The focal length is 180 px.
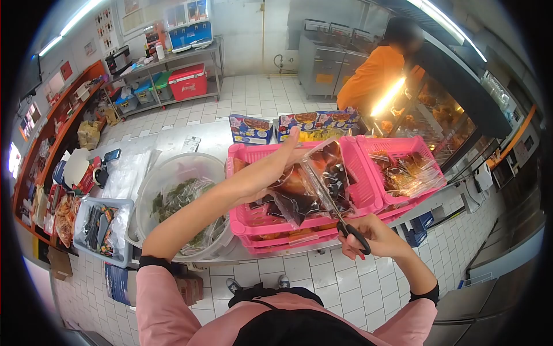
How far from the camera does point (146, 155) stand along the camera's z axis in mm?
721

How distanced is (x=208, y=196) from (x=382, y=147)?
18.95 inches

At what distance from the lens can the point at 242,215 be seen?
33.7 cm

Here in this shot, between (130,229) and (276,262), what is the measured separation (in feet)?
3.566

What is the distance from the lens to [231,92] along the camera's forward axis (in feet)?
8.212

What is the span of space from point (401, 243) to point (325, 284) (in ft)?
4.084

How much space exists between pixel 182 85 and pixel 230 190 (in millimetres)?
2360

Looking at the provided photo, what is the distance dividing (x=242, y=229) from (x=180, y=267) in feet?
4.479

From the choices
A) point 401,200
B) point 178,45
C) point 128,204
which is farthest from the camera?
point 178,45

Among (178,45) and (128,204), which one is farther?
(178,45)

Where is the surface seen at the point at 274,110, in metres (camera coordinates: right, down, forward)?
(-0.080, -0.768, 2.246)

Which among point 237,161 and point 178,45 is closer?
point 237,161

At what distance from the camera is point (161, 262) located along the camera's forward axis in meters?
0.215

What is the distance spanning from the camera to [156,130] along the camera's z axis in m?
1.963

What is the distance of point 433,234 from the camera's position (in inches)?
54.32

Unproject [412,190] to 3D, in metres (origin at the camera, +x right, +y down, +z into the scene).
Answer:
(0.310, 0.050, 0.330)

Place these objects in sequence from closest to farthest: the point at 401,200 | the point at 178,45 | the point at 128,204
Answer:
the point at 401,200 < the point at 128,204 < the point at 178,45

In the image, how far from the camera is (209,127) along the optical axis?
88.4 cm

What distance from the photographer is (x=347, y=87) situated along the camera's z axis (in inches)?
41.51

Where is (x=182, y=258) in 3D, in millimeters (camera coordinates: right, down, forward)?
(-218, 198, 315)

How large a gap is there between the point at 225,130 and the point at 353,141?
2.227 ft

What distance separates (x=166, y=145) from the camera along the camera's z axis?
79.8 centimetres

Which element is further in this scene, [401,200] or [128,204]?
[128,204]
